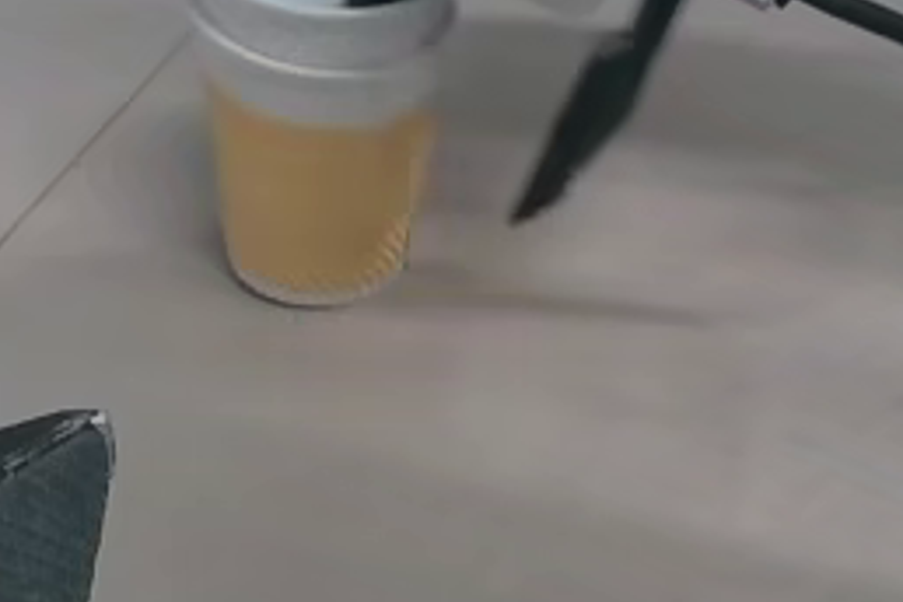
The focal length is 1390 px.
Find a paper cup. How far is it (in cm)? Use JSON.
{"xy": [316, 85], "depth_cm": 32.8}
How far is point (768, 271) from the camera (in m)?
0.391
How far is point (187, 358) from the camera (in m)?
0.372
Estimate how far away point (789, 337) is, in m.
0.371
